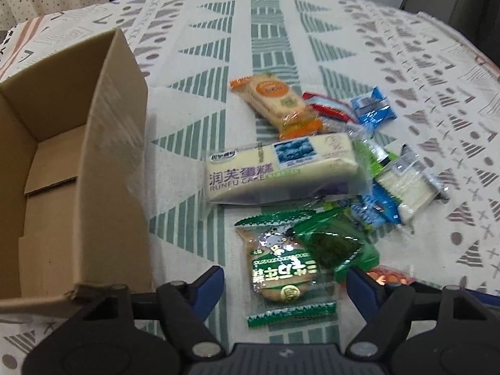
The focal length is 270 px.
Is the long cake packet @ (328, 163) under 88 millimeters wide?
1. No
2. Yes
2.

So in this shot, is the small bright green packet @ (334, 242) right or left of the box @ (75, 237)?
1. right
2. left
1.

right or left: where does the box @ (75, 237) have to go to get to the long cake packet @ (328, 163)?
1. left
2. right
2.

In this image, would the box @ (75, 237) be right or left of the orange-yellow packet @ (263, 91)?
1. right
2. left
2.

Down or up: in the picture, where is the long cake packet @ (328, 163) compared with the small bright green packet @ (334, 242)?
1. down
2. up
2.

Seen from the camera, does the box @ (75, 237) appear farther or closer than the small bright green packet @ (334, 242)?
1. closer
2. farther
1.

